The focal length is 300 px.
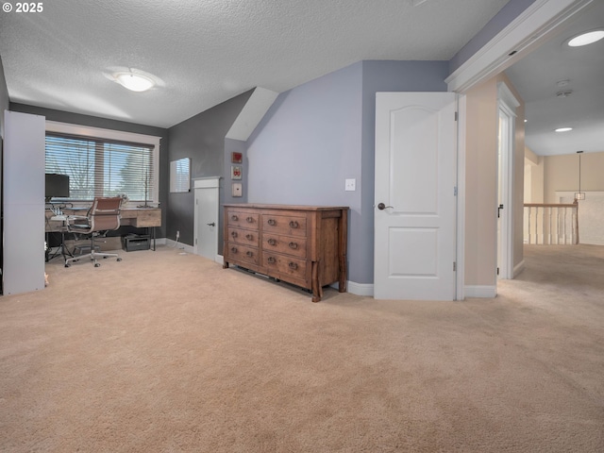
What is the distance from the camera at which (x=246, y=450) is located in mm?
1141

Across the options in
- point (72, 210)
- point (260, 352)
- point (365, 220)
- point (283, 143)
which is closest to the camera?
point (260, 352)

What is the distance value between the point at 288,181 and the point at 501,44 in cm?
254

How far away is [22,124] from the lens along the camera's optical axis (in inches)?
118

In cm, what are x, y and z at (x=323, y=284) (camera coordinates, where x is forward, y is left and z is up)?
(303, -22, -59)

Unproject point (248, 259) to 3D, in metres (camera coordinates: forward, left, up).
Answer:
(3.79, 0.68, -0.41)

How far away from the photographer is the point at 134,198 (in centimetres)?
602

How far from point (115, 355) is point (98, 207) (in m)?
3.33

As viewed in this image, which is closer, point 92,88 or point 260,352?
point 260,352

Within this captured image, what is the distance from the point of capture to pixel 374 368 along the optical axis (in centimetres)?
173

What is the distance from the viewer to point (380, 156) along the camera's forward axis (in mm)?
2986

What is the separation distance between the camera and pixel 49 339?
203cm

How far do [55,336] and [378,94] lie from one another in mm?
3343

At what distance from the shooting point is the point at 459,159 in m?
2.91

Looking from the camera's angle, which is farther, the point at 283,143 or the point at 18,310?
the point at 283,143

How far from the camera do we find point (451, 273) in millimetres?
2934

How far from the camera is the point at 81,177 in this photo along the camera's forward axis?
541cm

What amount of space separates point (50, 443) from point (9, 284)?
2.67 m

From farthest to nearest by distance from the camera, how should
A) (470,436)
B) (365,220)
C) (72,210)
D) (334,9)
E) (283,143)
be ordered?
(72,210) → (283,143) → (365,220) → (334,9) → (470,436)

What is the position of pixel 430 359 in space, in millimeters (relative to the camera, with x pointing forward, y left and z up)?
(1841, -795, -818)

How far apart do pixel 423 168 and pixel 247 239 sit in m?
2.19

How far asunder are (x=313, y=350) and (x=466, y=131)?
2.70m

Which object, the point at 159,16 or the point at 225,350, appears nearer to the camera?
the point at 225,350
